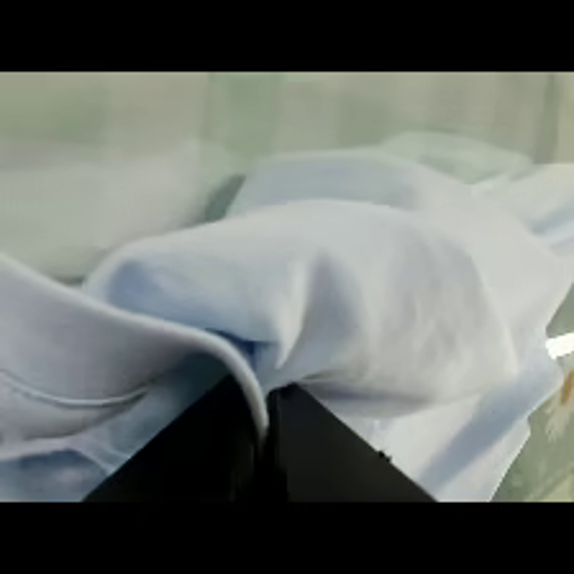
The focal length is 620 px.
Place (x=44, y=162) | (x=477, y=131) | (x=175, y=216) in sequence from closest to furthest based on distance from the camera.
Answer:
(x=44, y=162), (x=175, y=216), (x=477, y=131)

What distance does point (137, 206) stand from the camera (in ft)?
0.67

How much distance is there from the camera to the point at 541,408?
601 mm

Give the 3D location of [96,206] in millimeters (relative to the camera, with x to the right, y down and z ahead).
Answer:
(-54, -29, 194)

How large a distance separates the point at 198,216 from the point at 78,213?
49mm

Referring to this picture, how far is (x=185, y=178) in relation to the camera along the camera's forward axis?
0.714ft

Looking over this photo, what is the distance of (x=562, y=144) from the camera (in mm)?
486

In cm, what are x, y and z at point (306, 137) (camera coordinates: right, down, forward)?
(1.6, -6.8, 26.0)

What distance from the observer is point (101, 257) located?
0.20 meters

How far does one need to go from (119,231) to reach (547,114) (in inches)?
14.60

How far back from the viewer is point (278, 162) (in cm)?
25.0

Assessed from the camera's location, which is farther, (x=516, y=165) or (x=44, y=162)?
(x=516, y=165)

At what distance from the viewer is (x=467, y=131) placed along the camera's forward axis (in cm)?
36.4

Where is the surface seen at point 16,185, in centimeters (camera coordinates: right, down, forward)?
(-7.1, -3.2, 17.4)

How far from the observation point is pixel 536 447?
615 mm

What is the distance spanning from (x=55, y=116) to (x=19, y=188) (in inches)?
0.93

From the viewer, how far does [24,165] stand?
0.17 meters

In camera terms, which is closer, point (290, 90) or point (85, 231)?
point (85, 231)

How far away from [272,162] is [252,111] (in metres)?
0.02

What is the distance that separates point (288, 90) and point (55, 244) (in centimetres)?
11.6

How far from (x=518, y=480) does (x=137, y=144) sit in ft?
1.76

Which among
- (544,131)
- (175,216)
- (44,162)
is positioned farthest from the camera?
(544,131)

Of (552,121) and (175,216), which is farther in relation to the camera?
(552,121)
